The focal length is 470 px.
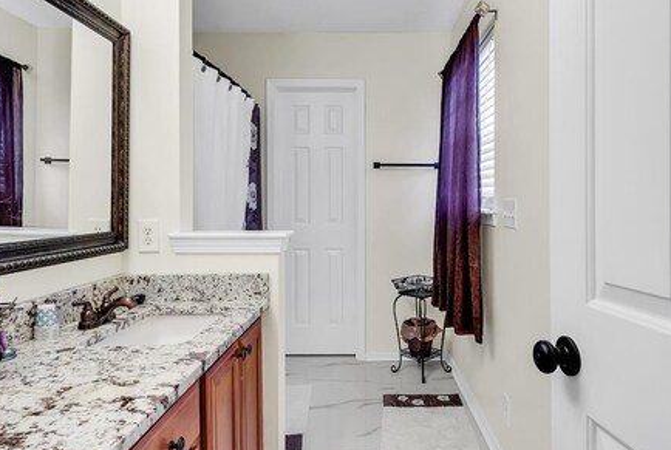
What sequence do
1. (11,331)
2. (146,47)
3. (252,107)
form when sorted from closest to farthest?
(11,331) < (146,47) < (252,107)

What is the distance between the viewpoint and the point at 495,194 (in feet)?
7.33

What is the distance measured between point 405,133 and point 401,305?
133 cm

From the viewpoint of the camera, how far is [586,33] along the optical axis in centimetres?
70

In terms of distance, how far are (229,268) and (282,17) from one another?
6.99ft

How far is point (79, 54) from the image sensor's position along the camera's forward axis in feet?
5.28

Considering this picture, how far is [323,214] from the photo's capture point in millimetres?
3755

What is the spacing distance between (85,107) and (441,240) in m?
2.08

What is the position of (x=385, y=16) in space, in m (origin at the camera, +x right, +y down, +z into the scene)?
(0.35, -1.45, 3.18)

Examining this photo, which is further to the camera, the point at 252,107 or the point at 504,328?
the point at 252,107

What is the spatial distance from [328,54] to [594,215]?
3.22 meters

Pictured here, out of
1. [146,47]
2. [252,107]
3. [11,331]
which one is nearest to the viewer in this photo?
[11,331]

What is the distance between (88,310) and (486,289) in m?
1.82

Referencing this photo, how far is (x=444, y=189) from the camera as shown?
293cm

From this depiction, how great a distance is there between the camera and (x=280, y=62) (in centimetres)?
364

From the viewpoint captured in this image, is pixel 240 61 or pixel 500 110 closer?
pixel 500 110

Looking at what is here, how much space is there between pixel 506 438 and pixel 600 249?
1.74 metres

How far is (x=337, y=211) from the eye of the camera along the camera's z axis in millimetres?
3749

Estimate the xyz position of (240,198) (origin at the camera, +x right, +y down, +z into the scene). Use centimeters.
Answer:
(-57, -16, 290)

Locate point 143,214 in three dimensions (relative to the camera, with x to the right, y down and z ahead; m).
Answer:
(-0.76, -0.05, 1.93)

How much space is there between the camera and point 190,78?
6.65 feet

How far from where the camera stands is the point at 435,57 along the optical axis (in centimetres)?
354

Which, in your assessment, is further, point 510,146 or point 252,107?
point 252,107
